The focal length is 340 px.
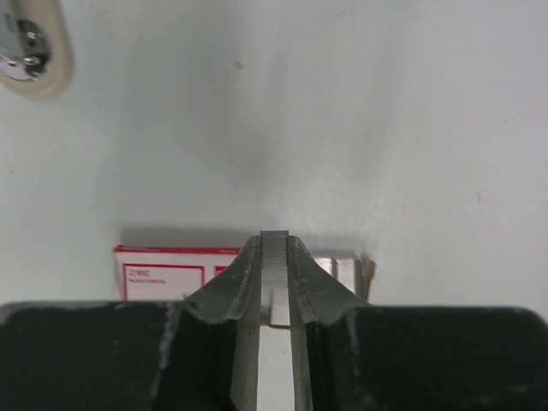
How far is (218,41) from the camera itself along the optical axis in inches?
6.49

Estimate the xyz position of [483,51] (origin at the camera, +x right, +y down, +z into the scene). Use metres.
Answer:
(0.103, -0.079, 0.166)

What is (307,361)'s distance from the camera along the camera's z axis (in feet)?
0.18

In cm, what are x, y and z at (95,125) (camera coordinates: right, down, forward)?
(-9.3, -4.2, 16.9)

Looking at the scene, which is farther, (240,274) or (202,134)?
(202,134)

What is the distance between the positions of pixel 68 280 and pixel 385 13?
0.705ft

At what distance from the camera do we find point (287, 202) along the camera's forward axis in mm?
174

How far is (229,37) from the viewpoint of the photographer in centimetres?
16.5

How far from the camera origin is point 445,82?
0.17 m

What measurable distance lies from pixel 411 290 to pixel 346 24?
14.2 centimetres

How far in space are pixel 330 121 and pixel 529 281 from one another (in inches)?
5.48

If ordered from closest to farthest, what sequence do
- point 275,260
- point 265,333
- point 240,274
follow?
point 240,274, point 275,260, point 265,333

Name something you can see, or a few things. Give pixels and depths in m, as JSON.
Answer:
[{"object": "pink box", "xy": [167, 270], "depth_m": 0.167}]

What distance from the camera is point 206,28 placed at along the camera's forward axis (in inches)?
6.46

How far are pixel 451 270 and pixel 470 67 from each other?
0.345 feet

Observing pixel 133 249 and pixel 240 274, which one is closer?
pixel 240 274

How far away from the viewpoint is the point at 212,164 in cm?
17.2

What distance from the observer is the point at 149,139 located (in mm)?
170
